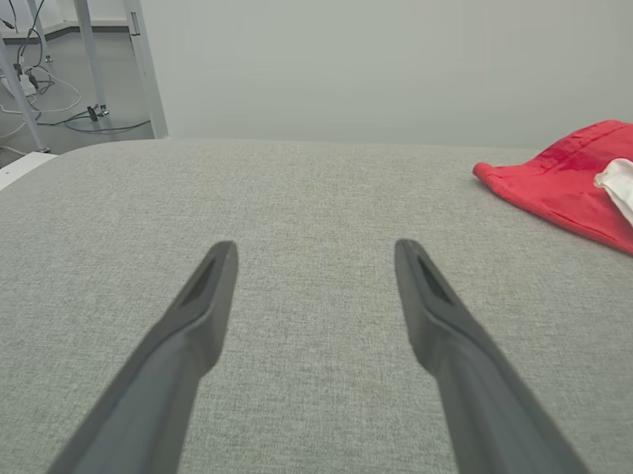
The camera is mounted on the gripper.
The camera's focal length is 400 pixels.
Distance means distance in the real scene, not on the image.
The point at (71, 396) to the point at (139, 159), how far?
27.8cm

From where this photo was taken, how far away is the point at (479, 93)?
62.3cm

Give me the depth of the point at (71, 396).
19.5cm

How far does the point at (279, 240) lie from the point of view of this shot?
28.7cm

How far is the point at (279, 240) to the point at (500, 404)?
23.3cm

Is the distance from the camera to the point at (115, 303) greater than the distance to the point at (500, 404)? Return a boolean.
true

Estimate depth: the point at (107, 470).
5.2cm

Tell me the distance from the viewpoint to the point at (139, 159).
41.0cm

